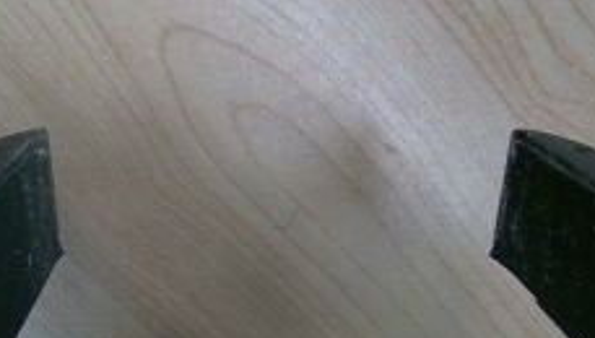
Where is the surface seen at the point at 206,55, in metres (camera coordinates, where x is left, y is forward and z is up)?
(0.020, 0.118, 0.024)

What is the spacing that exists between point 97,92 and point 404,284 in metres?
0.081

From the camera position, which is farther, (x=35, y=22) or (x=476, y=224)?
(x=476, y=224)

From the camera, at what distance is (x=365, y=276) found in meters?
0.132

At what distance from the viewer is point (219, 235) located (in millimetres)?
123

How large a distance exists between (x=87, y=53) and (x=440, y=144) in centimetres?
8.0

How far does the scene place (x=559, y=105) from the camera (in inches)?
5.39

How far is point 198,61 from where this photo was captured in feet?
0.387

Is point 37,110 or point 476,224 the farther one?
point 476,224

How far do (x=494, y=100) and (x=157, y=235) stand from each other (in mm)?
82

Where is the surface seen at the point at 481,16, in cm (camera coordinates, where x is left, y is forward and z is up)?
(-4.1, 13.0, 3.4)

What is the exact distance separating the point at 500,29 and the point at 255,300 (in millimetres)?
82

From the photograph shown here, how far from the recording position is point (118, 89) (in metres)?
0.115

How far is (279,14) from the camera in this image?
120 millimetres

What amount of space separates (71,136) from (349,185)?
6.1 cm

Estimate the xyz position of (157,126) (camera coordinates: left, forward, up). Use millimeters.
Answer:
(30, 118, 9)

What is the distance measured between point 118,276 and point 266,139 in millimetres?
44

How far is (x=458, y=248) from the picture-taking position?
0.136 m

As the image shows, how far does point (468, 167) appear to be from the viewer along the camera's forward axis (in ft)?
0.440

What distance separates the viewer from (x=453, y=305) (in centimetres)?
13.7
